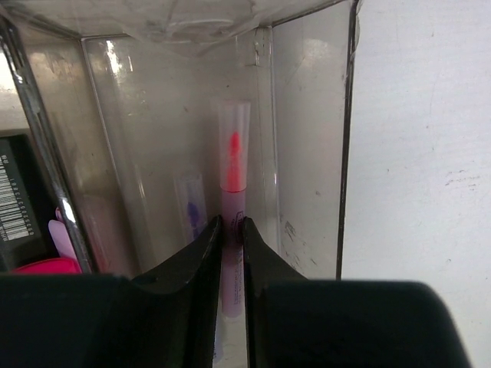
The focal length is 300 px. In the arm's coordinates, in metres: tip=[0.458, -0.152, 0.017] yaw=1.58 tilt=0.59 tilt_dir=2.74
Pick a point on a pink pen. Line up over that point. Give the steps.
Pink pen: pixel (234, 111)
Spot straight below the gripper: (232, 221)
Error right in the image ≈ 0.000 m
Error up in the image ≈ 0.054 m
Image right, in the arm's axes = (cos(yaw), sin(yaw)) = (cos(1.58), sin(1.58)) = (-0.009, 1.000)
Image up, in the arm's axes = (-sin(yaw), cos(yaw)) = (-1.000, -0.009)
Move = error right * image right + error up * image up = 0.000 * (-0.009, 1.000) + 0.054 * (-1.000, -0.009) = (-0.054, 0.000) m
Target = tip + move = (0.458, -0.152) + (-0.054, 0.000) = (0.404, -0.152) m
Distance to move = sqrt((-0.054)^2 + 0.000^2) = 0.054 m
Lined up to begin with (within 0.02 m)? 0.054 >= 0.02, so no
